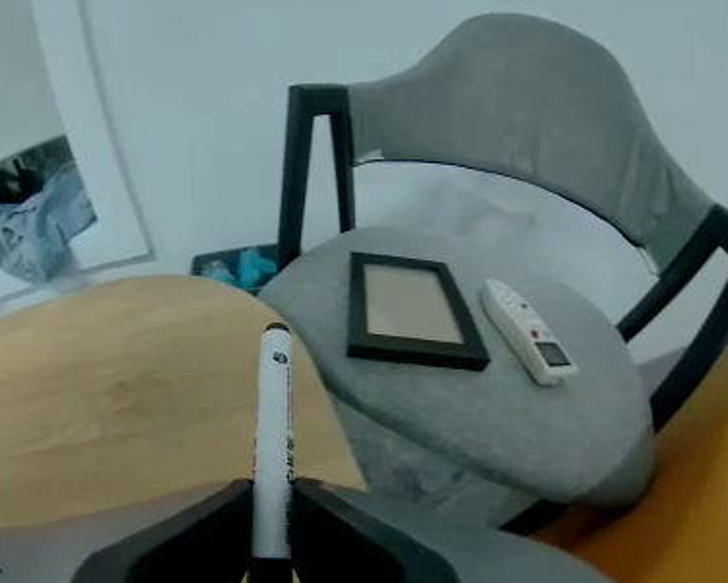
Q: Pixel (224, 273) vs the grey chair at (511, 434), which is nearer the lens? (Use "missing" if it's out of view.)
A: grey chair at (511, 434)
